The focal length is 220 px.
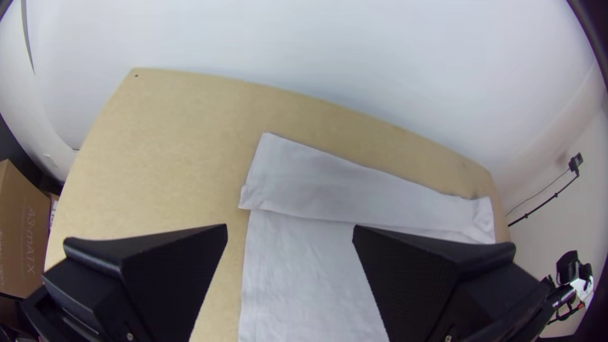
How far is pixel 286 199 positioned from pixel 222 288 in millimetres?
136

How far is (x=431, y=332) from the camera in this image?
0.138 feet

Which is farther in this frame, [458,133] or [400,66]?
[458,133]

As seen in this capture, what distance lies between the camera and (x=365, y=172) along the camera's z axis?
353mm

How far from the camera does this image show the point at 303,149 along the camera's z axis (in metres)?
0.333

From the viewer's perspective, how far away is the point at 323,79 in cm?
39.9

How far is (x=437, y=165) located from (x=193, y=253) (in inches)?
22.36

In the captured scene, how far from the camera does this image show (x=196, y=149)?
274 millimetres

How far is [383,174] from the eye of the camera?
36.3cm

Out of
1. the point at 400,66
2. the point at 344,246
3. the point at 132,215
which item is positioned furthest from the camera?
the point at 400,66

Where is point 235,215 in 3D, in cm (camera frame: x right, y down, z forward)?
(-6.4, 5.0, 24.9)

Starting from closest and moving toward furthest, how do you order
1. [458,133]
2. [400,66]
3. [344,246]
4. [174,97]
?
1. [344,246]
2. [174,97]
3. [400,66]
4. [458,133]

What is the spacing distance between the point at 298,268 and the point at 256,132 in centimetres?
20.1

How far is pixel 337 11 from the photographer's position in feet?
0.899

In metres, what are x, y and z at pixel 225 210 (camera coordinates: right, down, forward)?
(-0.076, 0.044, 0.247)

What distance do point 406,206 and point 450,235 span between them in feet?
0.461

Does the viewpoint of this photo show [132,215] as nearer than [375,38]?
Yes

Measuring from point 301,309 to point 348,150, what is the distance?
26.4 centimetres

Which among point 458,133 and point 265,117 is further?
point 458,133

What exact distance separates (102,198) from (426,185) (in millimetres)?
562

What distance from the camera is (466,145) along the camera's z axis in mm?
587

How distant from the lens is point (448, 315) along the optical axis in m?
0.038

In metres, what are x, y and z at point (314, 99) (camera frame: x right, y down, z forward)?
(0.047, -0.144, 0.411)
